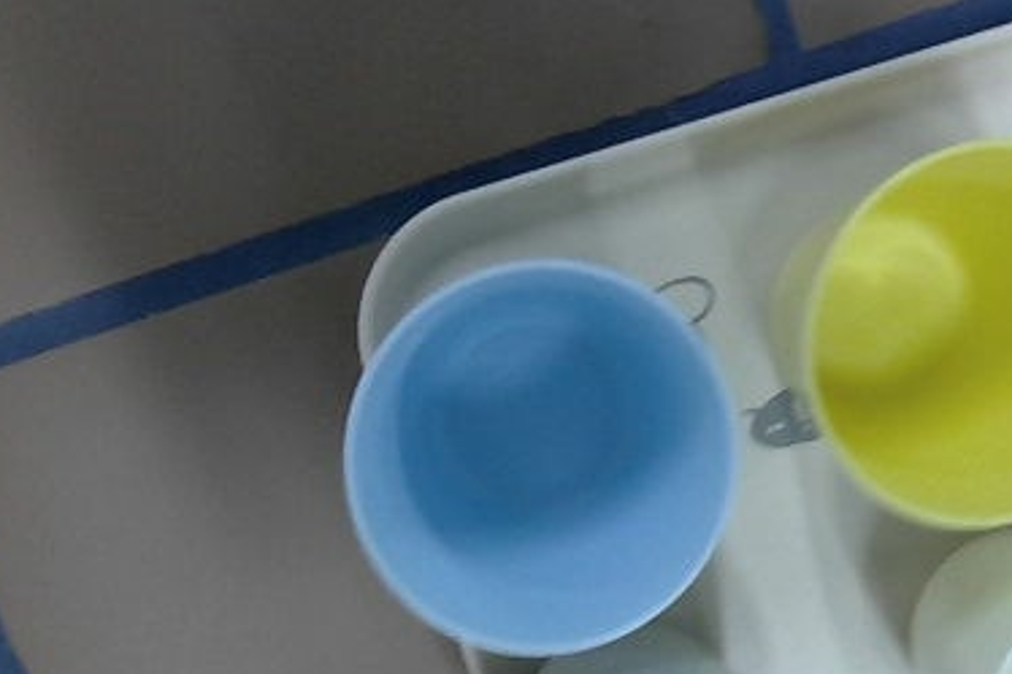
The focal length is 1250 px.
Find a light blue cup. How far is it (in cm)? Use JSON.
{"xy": [542, 423], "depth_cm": 31.7}
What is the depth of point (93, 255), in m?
0.300
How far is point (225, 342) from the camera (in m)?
0.308
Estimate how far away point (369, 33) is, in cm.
29.9
